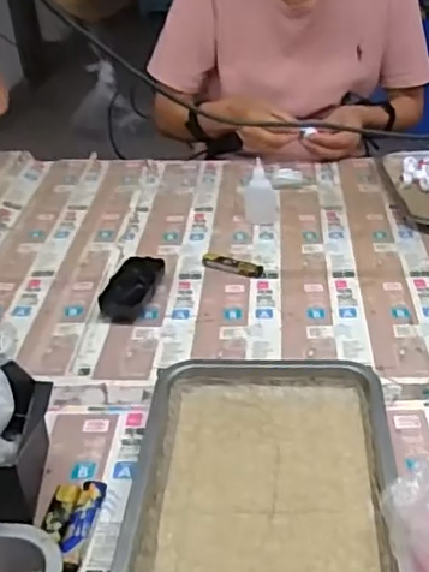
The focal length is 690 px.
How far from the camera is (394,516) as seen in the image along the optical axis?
1.590 feet

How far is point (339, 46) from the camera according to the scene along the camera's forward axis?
4.058 ft

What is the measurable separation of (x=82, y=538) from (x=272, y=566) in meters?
0.14

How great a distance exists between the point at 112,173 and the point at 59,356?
1.661ft

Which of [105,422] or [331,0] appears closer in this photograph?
[105,422]

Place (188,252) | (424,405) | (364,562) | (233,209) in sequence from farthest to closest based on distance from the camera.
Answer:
(233,209)
(188,252)
(424,405)
(364,562)

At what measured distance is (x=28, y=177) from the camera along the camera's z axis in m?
1.17

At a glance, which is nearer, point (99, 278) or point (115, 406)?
point (115, 406)

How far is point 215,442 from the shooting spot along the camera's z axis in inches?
24.22

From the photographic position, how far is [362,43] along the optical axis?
1.25 m

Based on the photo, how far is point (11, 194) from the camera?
1.12m

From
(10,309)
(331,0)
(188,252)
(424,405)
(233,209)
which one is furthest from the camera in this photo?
(331,0)

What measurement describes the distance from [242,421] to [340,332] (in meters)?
0.18

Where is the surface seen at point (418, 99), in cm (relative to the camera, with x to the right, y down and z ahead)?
(38.7, -35.3, 129.2)

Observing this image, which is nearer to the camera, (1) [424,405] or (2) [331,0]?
(1) [424,405]

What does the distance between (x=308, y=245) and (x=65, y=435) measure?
430 mm

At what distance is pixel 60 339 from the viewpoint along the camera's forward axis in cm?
77.6

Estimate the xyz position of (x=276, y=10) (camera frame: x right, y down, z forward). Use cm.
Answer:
(11.0, -47.9, 121.5)

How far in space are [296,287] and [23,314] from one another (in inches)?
12.75

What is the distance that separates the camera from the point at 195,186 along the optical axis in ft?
3.66

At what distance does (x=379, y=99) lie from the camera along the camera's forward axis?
1.32m

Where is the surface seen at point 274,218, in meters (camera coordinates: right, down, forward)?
(0.087, -0.098, 0.997)

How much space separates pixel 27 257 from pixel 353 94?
695mm
